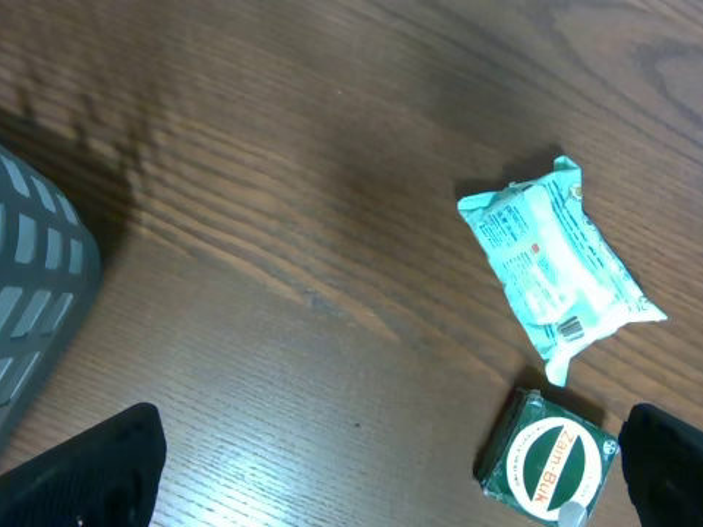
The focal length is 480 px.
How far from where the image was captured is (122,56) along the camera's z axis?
31.6 cm

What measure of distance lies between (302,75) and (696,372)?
0.325 meters

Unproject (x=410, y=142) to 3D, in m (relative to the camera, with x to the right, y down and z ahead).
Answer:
(0.039, -0.080, 0.311)

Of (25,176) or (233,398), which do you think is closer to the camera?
(25,176)

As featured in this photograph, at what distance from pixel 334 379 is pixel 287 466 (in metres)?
0.056

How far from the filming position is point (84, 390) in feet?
0.936

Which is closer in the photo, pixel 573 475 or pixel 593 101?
pixel 573 475

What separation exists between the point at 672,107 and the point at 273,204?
288 mm

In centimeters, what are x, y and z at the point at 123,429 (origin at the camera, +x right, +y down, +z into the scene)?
(-4.0, 2.9, 8.6)

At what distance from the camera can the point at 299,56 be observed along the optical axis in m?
0.319

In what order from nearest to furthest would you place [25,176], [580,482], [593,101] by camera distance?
[25,176], [580,482], [593,101]

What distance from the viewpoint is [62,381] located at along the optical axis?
0.938 feet

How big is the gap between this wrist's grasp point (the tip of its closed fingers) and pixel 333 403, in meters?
0.199

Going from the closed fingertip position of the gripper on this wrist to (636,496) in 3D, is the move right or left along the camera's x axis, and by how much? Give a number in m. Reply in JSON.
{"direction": "right", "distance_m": 0.046}

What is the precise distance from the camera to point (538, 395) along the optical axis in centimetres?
26.9

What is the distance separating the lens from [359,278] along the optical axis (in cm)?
29.8

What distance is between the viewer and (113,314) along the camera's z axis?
29.2 cm

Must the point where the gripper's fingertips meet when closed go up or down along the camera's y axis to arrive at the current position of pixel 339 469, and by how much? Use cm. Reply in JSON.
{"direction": "down", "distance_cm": 8.8}

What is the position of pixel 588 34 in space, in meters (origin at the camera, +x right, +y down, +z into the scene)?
(0.169, -0.164, 0.326)

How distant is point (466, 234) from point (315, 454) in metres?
0.164

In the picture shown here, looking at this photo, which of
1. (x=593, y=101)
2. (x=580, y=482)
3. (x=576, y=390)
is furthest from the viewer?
(x=593, y=101)

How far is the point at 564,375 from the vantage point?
274 mm

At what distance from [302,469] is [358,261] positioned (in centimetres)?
12.8

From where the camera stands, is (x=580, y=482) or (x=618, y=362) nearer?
(x=580, y=482)

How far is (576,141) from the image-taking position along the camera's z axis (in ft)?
1.030

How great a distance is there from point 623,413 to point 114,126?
0.369 m

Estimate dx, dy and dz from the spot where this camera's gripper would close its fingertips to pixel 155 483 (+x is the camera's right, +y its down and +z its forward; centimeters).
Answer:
(-4.6, 1.1, 0.3)
